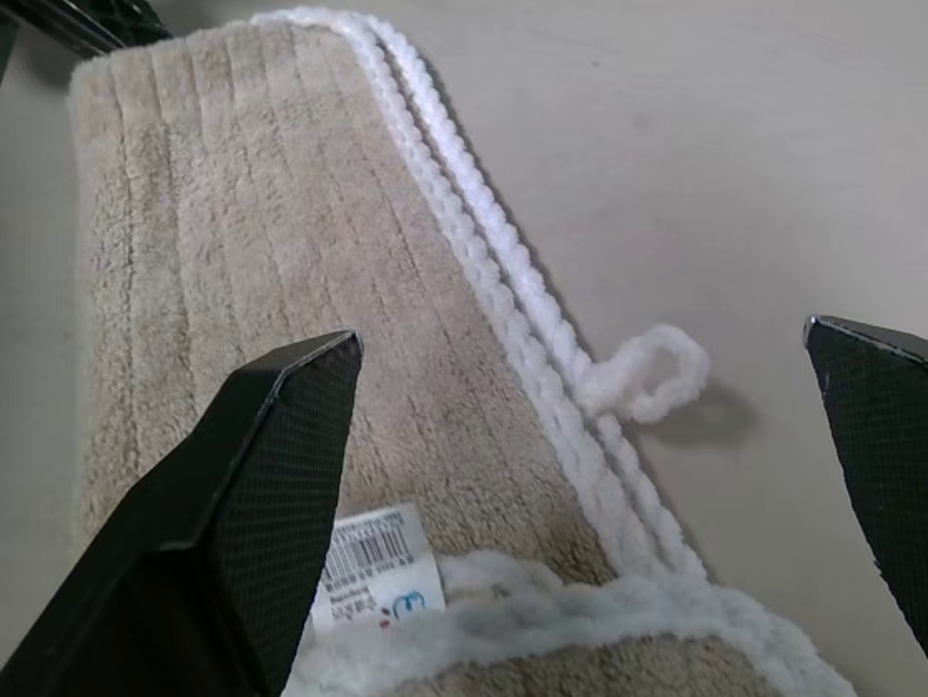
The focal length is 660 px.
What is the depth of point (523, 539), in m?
0.134
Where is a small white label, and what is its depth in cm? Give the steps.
Pixel: (378, 574)
Opposite edges: (355, 516), (382, 625)
Size in the image = sqrt((382 - 355)^2 + (625 - 516)^2) = 112 px
Real size: about 2.3 cm
Depth = focal length * real size / size in the image = 660 * 2.3 / 112 = 13.6 cm
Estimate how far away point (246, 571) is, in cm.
6.2
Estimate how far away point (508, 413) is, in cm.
15.2
